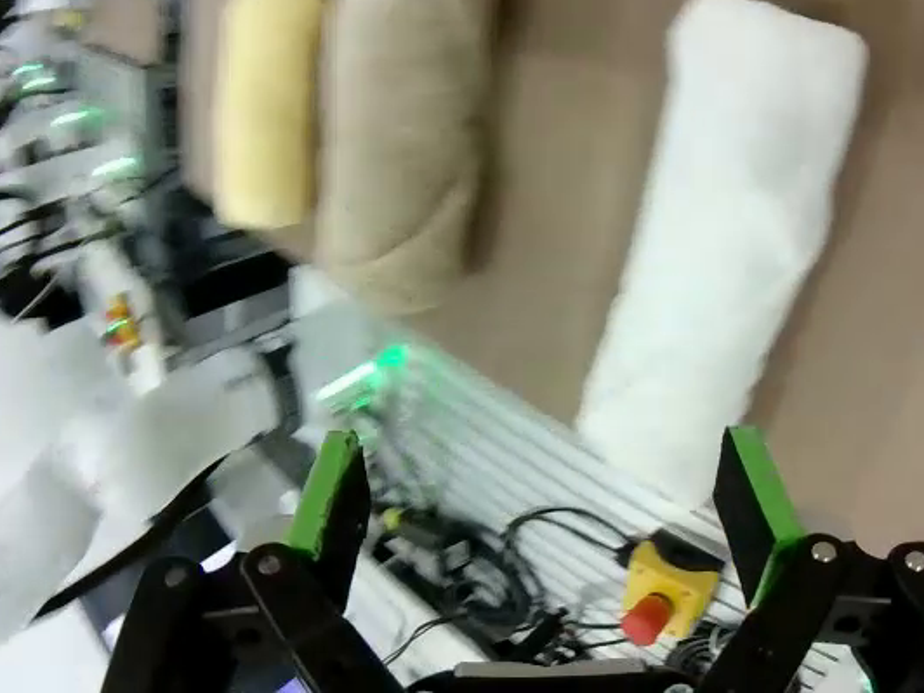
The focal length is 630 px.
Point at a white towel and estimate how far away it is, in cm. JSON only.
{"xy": [733, 224], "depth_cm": 22.8}
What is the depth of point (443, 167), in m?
0.354
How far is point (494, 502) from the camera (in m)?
0.721
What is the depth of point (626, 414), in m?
0.278
